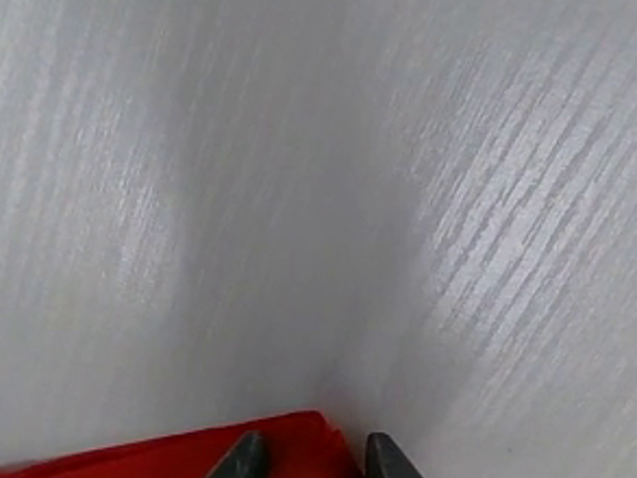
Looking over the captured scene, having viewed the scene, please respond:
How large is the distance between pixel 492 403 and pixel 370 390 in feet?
0.069

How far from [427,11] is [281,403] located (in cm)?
6.7

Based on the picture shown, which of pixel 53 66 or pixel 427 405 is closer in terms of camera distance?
pixel 53 66

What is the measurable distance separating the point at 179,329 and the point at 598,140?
0.071 metres

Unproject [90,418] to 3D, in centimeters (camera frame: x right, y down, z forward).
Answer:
(-3.9, 3.1, 14.5)

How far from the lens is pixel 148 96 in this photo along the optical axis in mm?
125

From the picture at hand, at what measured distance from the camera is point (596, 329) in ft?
0.453

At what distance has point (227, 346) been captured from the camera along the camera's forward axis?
13.9cm

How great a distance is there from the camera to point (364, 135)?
0.127 metres

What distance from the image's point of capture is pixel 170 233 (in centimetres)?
13.2

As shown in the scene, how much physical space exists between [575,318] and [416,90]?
46mm

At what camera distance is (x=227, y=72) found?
0.123 m

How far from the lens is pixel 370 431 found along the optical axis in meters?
0.146

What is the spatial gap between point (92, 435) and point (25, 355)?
1.9 centimetres

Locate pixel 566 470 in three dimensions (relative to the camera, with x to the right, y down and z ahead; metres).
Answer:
(0.045, 0.042, 0.149)

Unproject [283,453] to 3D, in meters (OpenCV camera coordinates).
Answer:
(-0.006, 0.038, 0.146)

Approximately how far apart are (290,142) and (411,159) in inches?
0.71

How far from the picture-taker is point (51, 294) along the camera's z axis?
136 millimetres

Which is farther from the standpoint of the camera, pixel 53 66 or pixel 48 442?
pixel 48 442

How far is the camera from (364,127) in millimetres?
126
